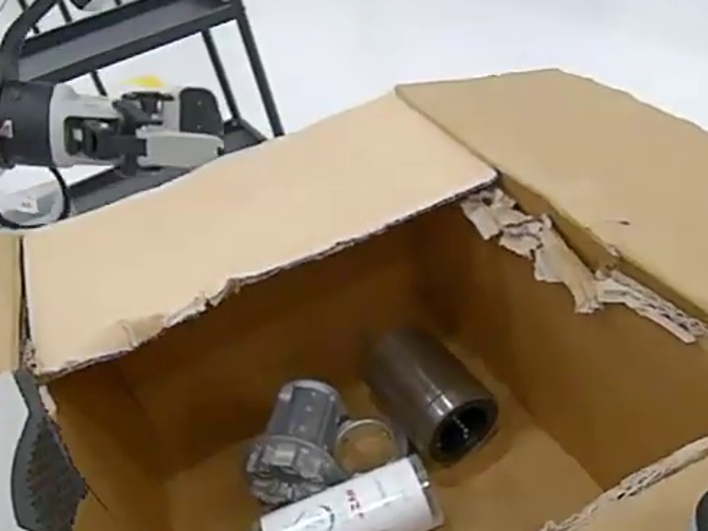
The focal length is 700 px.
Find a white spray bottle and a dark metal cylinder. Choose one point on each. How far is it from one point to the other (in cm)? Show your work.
White spray bottle: pixel (331, 530), depth ≈ 33.9 cm
Dark metal cylinder: pixel (431, 406), depth ≈ 37.4 cm
Gap across the image ≈ 7.4 cm
Depth gap = 37.4 - 33.9 = 3.5 cm
Total distance = sqrt(gap across the image^2 + depth gap^2) = sqrt(7.4^2 + 3.5^2) = 8.2 cm
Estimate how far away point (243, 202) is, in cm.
35.5
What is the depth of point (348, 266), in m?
0.419
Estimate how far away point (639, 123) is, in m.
0.362
